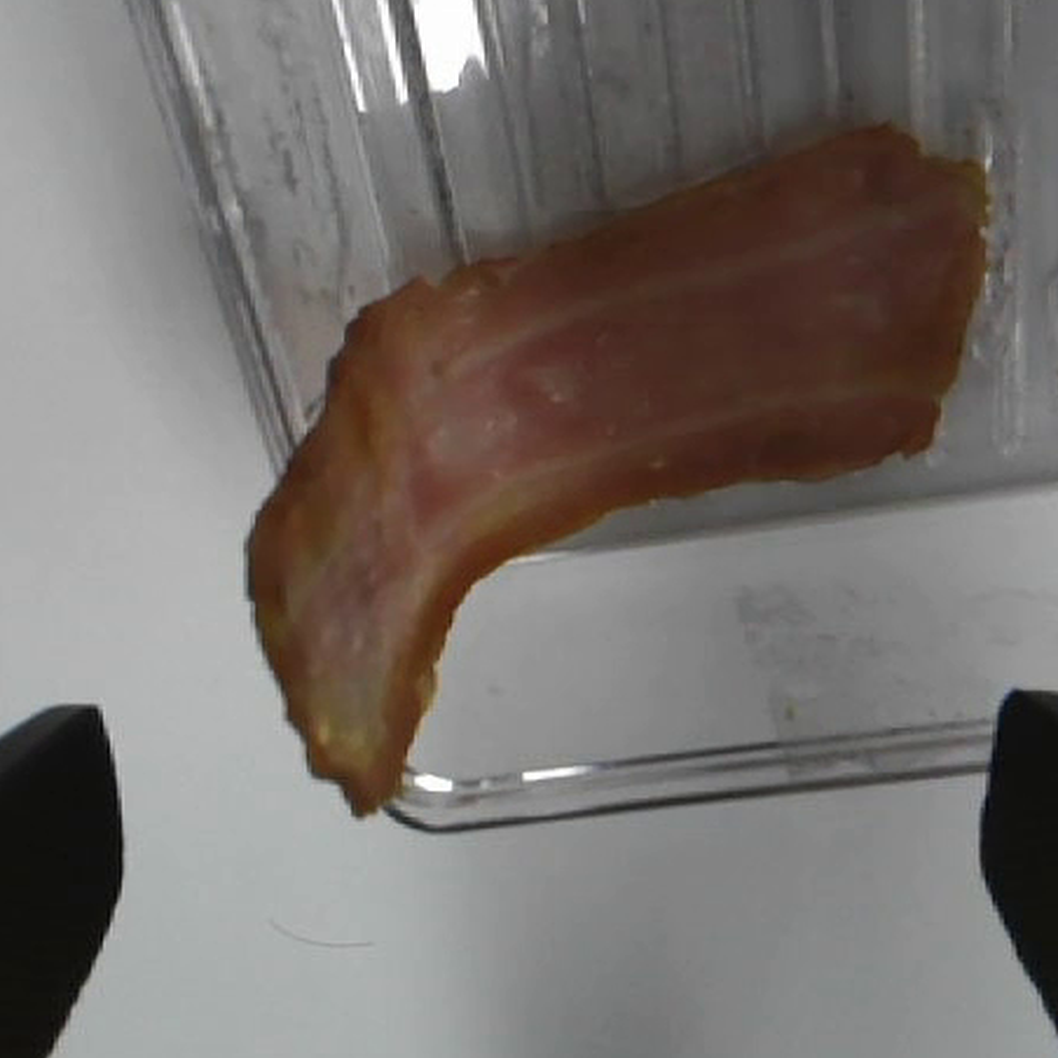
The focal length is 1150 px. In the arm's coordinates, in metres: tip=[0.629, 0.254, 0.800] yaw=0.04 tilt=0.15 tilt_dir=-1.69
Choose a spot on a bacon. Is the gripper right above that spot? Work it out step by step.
Bacon: pixel (626, 415)
Going straight down, the gripper lands at: (554, 504)
Gap right in the picture ≈ 0.010 m
Gap up in the picture ≈ 0.014 m
Picture right, in the arm's axes = (cos(yaw), sin(yaw)) = (cos(0.04), sin(0.04)) = (0.999, 0.040)
Picture up, in the arm's axes = (-sin(yaw), cos(yaw)) = (-0.040, 0.999)
Move = gap right · picture right + gap up · picture up = 0.010 · (0.999, 0.040) + 0.014 · (-0.040, 0.999) = (0.009, 0.014) m
New position = tip + move = (0.629, 0.254) + (0.009, 0.014) = (0.638, 0.268) m
Distance to move = √(0.009² + 0.014²) = 0.017 m
Lined up (within 0.02 m)? 0.017 < 0.02, so yes
